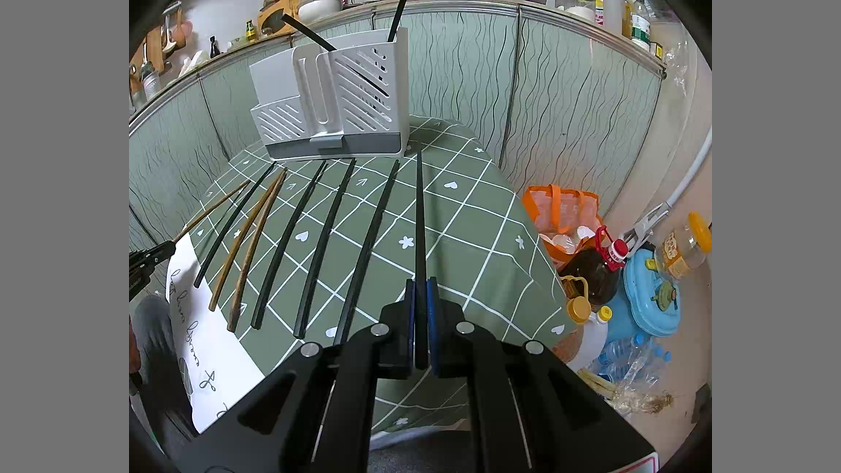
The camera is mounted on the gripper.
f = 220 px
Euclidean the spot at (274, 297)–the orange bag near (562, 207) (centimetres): 64.2
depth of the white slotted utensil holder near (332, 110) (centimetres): 24.5
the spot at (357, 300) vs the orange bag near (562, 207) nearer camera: spot at (357, 300)
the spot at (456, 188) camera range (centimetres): 25.7
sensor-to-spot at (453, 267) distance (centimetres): 18.6
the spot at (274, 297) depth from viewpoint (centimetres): 16.9
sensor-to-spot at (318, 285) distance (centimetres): 17.9
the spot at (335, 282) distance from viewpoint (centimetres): 18.1
